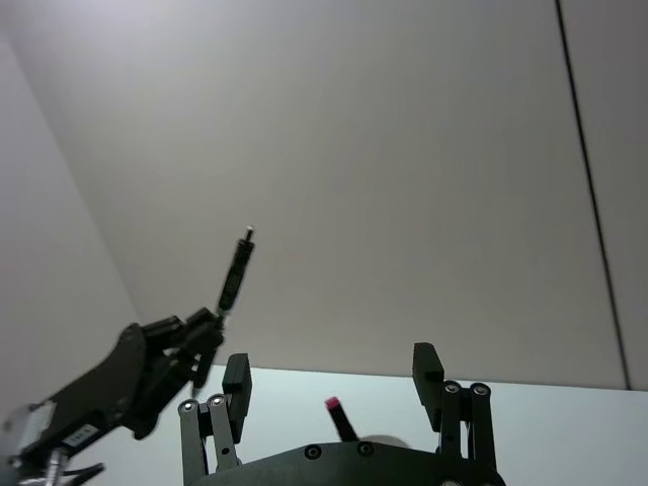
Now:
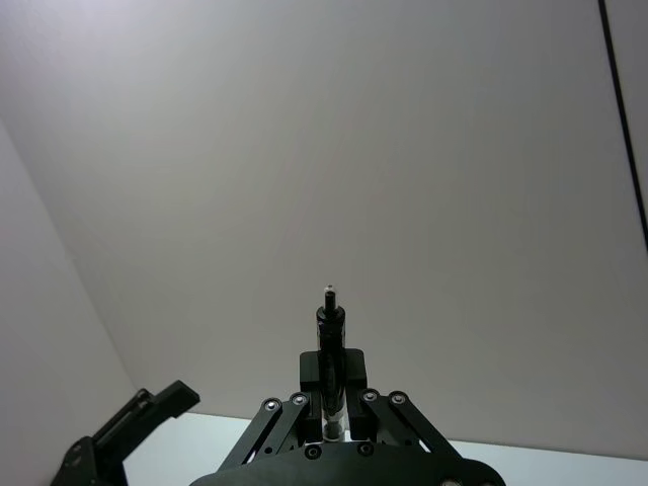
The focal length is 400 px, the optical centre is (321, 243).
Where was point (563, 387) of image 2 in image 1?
[523, 327]
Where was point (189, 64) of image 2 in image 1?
[206, 41]
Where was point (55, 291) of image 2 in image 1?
[79, 250]
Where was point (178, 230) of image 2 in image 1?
[193, 193]
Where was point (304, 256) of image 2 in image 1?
[304, 215]
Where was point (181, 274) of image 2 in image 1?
[195, 235]
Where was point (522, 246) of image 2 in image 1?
[490, 204]
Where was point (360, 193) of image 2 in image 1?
[354, 158]
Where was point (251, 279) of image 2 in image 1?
[258, 238]
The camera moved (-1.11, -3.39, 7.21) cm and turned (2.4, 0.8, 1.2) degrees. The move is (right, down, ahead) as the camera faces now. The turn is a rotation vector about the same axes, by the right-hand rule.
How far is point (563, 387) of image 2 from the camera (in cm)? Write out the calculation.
In image 1: (523, 327)
Lens distortion: small
Corrected for the turn = (523, 327) rotated by (-2.4, -0.8, -1.2) degrees = (520, 340)
Shift in y = 340 - 387 = -47 px
Pixels from centre = 340 - 243 = 97 px
Depth = (focal length * move down - pixels from centre * move ahead) / shift = (400 * (-3.39) - 97 * 7.21) / (-47) = (-1356 - 699.37) / (-47) = -2055.37 / (-47) = 43.7 cm
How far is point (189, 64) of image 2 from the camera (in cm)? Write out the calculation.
In image 1: (206, 41)
Lens distortion: small
Corrected for the turn = (206, 41) rotated by (-2.4, -0.8, -1.2) degrees = (198, 63)
Shift in x = 198 - 189 = 9 px, too small to triangulate
Depth by eye: about 51.1 cm
